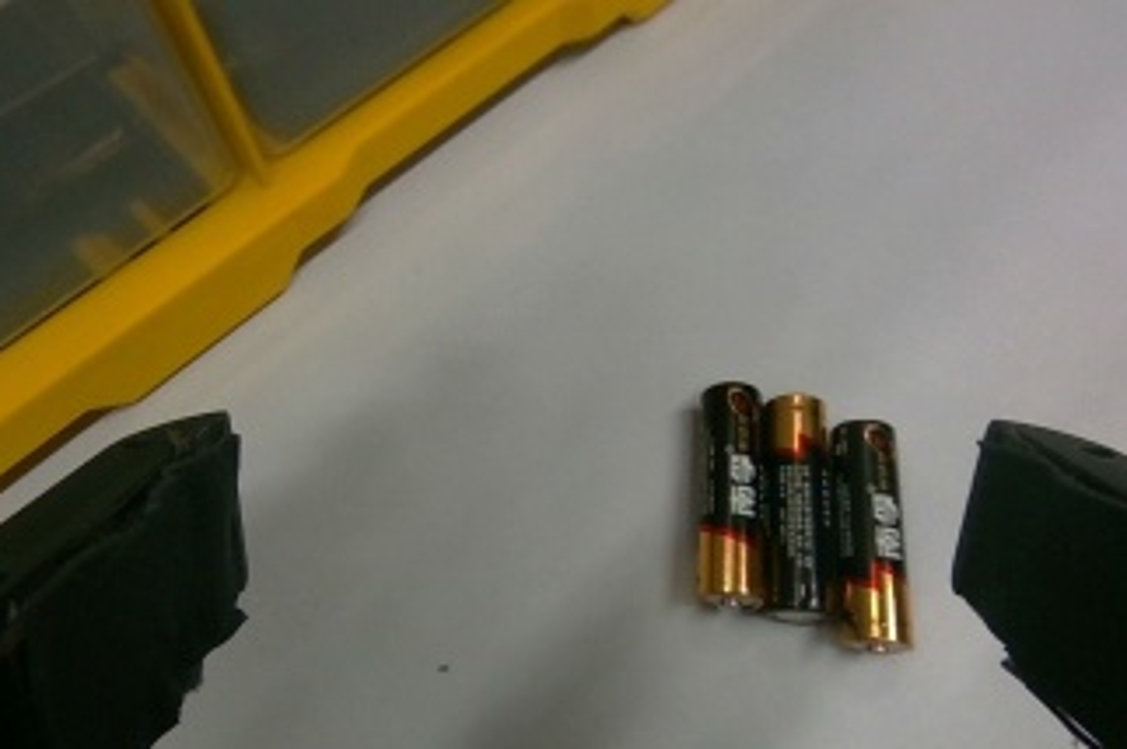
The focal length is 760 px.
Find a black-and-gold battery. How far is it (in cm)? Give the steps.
Position in the image: (792, 425)
Endpoints: (792, 393), (801, 620)
Size in pixels = √((801 − 792)² + (620 − 393)²) = 227 px
Physical size ≈ 5.0 cm
Distance = focal length × physical size ÷ size in pixels = 760 × 5.0 ÷ 227 = 16.7 cm
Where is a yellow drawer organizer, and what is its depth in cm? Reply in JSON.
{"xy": [99, 355], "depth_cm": 17.1}
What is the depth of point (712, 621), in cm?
16.4
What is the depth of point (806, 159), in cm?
21.7
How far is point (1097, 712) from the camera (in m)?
0.073
